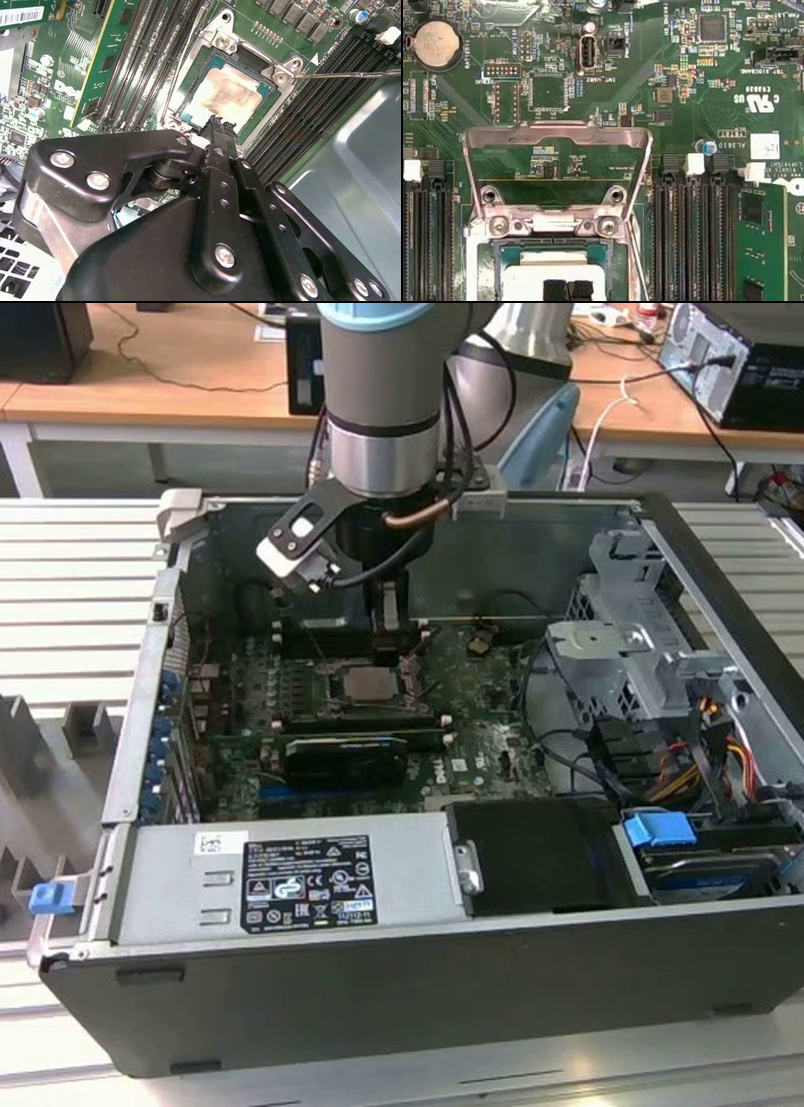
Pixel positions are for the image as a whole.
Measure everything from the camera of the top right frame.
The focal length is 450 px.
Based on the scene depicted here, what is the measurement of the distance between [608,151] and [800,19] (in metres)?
0.106

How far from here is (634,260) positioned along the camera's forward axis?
20.1 centimetres

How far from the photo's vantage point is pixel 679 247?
204 millimetres

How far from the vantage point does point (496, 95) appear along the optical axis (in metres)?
0.194

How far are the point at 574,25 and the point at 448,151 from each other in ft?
0.259

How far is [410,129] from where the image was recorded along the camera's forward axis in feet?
0.619

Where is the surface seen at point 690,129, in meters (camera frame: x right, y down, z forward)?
(0.038, -0.009, 0.206)

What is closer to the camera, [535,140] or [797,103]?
[535,140]

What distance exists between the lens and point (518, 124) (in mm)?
195

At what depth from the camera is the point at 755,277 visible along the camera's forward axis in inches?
7.51

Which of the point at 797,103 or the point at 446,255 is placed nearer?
the point at 446,255

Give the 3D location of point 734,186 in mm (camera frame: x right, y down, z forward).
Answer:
(55, 15, 200)

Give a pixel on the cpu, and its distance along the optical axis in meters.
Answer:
[524,289], 0.187 meters

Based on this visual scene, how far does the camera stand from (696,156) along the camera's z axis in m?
0.188

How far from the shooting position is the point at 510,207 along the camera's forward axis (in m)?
0.193

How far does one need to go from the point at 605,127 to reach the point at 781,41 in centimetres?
8.8

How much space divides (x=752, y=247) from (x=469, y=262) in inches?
4.60
